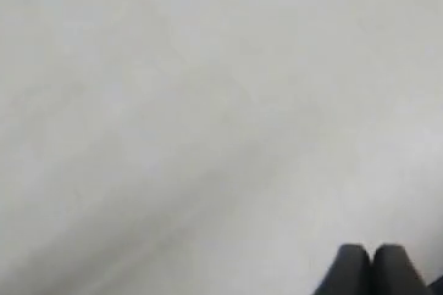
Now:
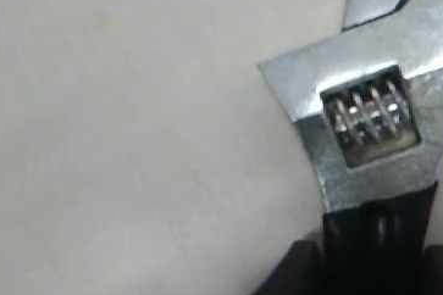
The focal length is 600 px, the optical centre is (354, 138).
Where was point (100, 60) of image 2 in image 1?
[299, 92]
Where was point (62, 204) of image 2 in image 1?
[281, 167]
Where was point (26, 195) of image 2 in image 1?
[263, 163]
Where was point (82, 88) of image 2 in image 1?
[290, 106]
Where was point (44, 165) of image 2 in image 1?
[272, 147]
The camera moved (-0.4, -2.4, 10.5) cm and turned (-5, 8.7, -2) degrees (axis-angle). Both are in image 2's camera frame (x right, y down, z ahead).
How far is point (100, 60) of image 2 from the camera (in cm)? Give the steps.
Match in image 1: (299, 92)
Lens distortion: small
Without the rotation = (299, 92) rotated by (5, -8.7, 2) degrees = (207, 33)
Parallax in x = 207 - 100 = 107 px
Pixels from centre = 207 - 354 = -147 px
Depth = (focal length × move right - pixels from centre × move ahead) / parallax = (600 × (-0.4) - (-147) × 10.5) / 107 = (-240 - (-1543.5)) / 107 = 1303.5 / 107 = 12.2 cm
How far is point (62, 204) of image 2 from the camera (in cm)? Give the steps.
Match in image 1: (281, 167)
Lens distortion: small
Without the rotation = (281, 167) rotated by (5, -8.7, 2) degrees = (186, 110)
Parallax in x = 186 - 62 = 124 px
Pixels from centre = 186 - 354 = -168 px
Depth = (focal length × move right - pixels from centre × move ahead) / parallax = (600 × (-0.4) - (-168) × 10.5) / 124 = (-240 - (-1764)) / 124 = 1524 / 124 = 12.3 cm
